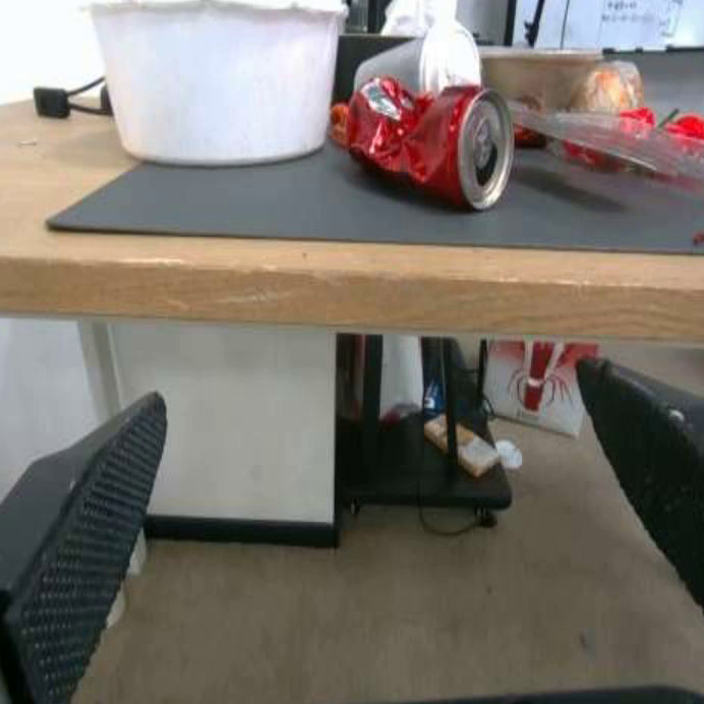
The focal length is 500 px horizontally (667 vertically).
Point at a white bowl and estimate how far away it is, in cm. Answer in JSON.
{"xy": [216, 78], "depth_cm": 35.7}
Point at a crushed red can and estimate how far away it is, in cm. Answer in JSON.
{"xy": [433, 140], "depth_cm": 29.8}
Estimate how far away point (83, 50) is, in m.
0.80
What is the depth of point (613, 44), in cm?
233.0
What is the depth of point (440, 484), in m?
1.18
